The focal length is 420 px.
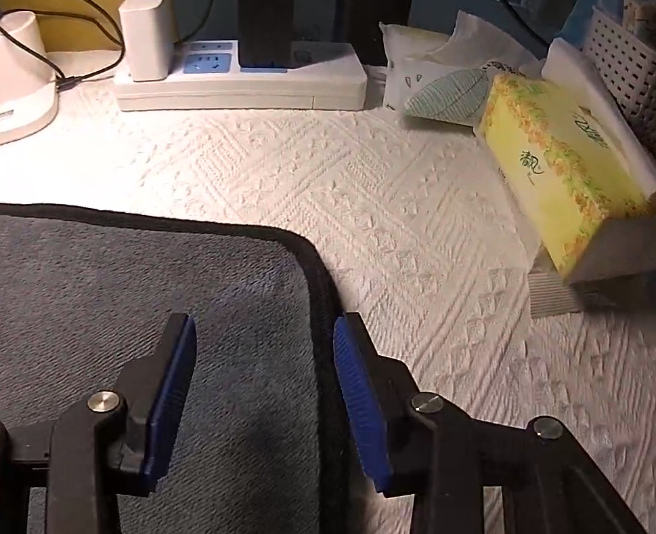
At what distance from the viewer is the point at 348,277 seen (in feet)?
0.68

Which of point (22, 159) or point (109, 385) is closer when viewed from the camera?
point (109, 385)

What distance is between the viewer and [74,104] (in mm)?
264

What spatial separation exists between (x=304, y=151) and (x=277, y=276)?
108 mm

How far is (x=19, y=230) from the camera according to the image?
18.0 cm

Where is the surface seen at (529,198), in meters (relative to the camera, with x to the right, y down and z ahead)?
(0.113, -0.034, 0.211)

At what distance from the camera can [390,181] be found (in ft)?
0.84

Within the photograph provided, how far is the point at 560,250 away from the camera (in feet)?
0.61

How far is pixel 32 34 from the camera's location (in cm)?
22.4

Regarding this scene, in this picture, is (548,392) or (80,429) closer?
(80,429)

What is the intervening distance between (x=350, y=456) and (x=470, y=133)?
0.25 meters

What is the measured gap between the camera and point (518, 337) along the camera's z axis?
19.6 centimetres

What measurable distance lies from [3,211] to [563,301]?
0.32m

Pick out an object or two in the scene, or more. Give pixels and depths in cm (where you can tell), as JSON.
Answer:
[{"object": "white basket", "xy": [643, 76]}, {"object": "white textured cloth", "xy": [406, 211], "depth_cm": 24.0}]

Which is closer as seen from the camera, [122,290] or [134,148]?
[122,290]

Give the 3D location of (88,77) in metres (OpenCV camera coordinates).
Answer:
(-0.200, -0.157, 0.283)

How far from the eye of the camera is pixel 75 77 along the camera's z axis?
0.911 ft

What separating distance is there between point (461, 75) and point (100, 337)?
0.28 m
